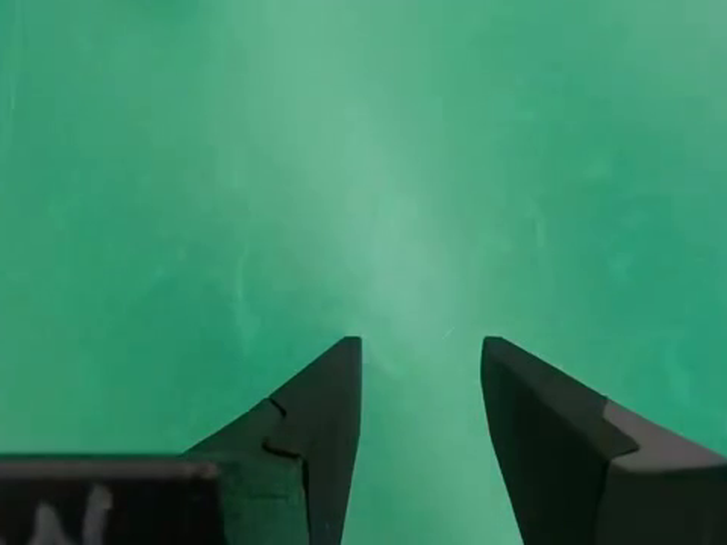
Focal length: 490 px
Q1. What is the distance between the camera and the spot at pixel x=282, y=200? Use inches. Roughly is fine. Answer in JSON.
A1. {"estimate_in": 9}

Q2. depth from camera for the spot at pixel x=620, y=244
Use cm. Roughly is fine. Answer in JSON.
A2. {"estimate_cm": 24}

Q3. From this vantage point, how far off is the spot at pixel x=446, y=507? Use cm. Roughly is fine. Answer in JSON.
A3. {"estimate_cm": 21}

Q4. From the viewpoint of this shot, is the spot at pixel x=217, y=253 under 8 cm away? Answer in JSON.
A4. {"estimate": false}

